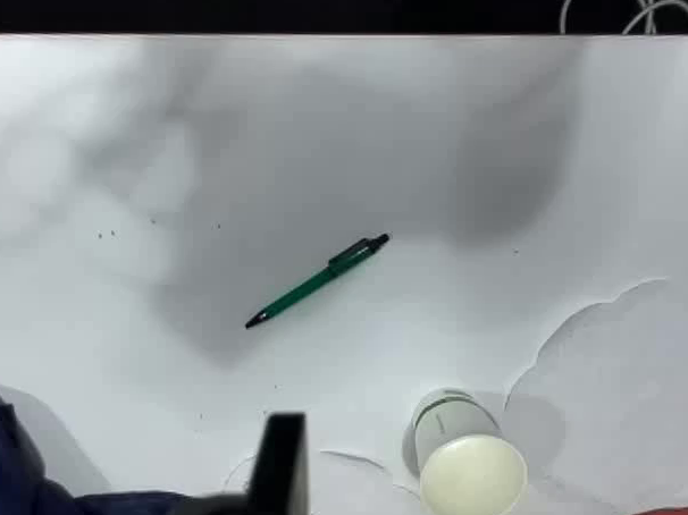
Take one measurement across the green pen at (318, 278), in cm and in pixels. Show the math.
Physical size ≈ 14.3 cm
Opposite edges: (246, 327), (386, 234)
Size in pixels = sqrt((386 - 246)^2 + (327 - 234)^2) = 168 px
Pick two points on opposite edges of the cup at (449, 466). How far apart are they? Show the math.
Physical size ≈ 7.9 cm
Opposite edges: (421, 487), (500, 428)
Size in pixels = sqrt((500 - 421)^2 + (487 - 428)^2) = 99 px
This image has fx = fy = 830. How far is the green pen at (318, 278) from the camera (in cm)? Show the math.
Distance = focal length * physical size / size in pixels = 830 * 14.3 / 168 = 70.6 cm
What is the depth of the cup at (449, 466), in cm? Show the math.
Distance = focal length * physical size / size in pixels = 830 * 7.9 / 99 = 66.2 cm
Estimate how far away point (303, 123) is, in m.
0.644
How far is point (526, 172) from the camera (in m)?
0.689
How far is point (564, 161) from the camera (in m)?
0.690
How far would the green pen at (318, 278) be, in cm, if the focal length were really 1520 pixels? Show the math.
Distance = focal length * physical size / size in pixels = 1520 * 14.3 / 168 = 129.4 cm
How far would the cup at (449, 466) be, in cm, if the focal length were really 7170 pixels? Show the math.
Distance = focal length * physical size / size in pixels = 7170 * 7.9 / 99 = 572.2 cm
